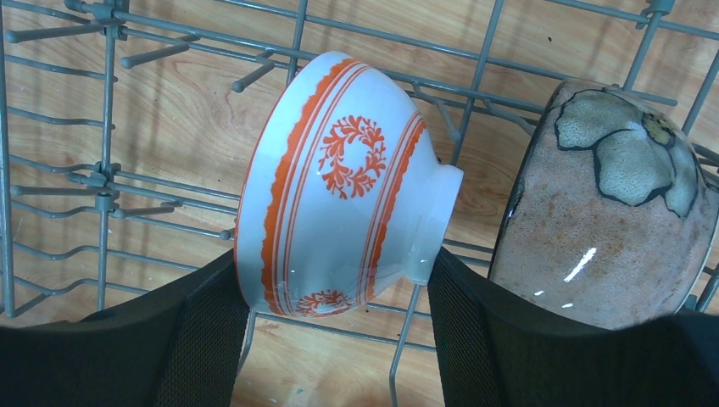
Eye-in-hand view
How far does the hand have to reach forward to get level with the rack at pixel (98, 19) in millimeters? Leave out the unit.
129
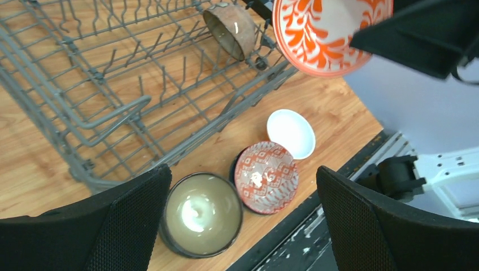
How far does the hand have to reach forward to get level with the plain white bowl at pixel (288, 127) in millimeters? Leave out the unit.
294
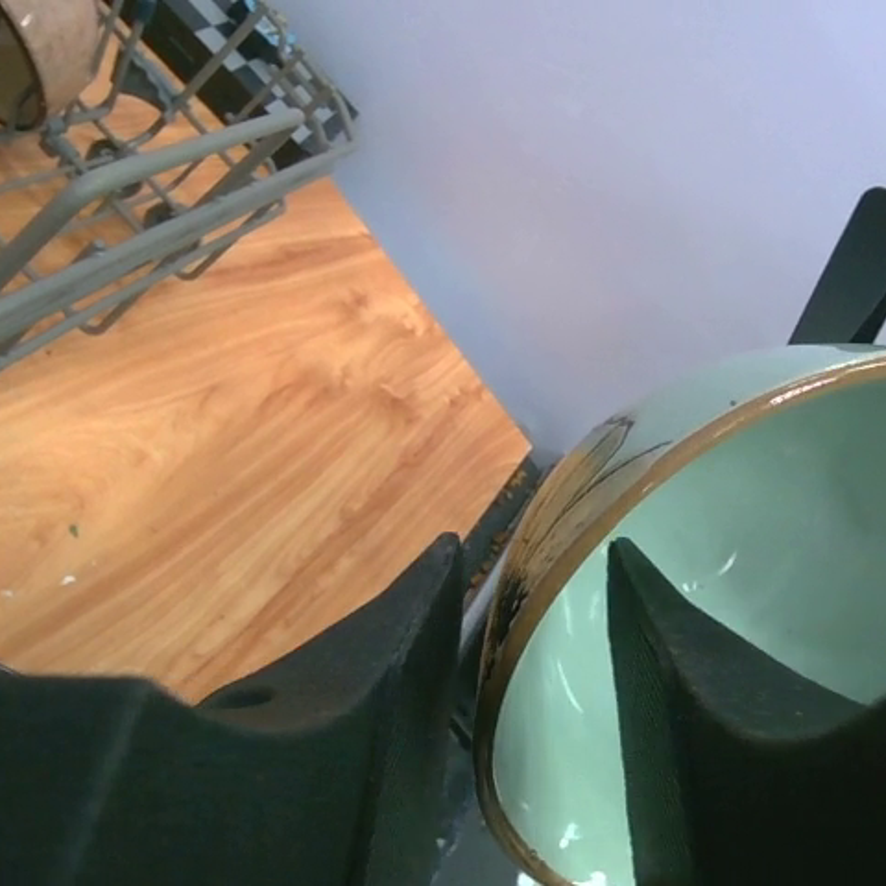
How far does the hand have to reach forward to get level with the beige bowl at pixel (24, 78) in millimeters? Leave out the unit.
290
